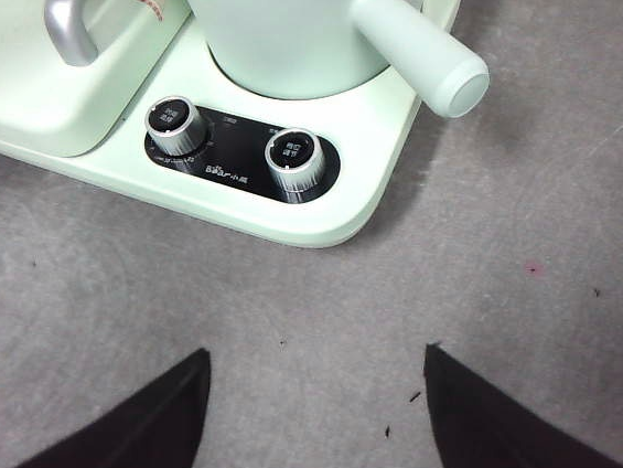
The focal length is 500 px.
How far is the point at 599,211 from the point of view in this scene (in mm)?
319

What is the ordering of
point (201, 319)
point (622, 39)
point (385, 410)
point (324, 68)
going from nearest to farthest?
1. point (385, 410)
2. point (324, 68)
3. point (201, 319)
4. point (622, 39)

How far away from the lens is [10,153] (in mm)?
365

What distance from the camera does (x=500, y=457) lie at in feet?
0.260

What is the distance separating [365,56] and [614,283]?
7.96 inches

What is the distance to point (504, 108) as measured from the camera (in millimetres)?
367

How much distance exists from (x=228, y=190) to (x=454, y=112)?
0.139 meters

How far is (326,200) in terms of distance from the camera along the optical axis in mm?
292

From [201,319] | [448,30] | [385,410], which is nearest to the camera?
[385,410]

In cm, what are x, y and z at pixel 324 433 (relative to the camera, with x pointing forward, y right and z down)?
(28.5, 0.8, 11.5)

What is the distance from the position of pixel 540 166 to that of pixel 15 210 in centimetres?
39.6

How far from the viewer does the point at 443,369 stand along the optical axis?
0.345 feet

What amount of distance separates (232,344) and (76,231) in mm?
159

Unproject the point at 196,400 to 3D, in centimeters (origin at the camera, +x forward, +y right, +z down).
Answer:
(11.0, -2.5, 3.7)

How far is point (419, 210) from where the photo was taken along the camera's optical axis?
341 mm

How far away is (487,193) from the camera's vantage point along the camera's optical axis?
0.338m

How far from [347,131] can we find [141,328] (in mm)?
188

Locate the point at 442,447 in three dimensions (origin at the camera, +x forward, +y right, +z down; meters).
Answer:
(0.106, 0.028, 0.046)

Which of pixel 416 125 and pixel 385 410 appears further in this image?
pixel 416 125

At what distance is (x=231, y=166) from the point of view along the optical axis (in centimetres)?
31.3

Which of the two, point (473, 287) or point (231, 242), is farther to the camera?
point (231, 242)

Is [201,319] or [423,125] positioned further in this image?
[423,125]

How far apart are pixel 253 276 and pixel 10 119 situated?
18.4cm
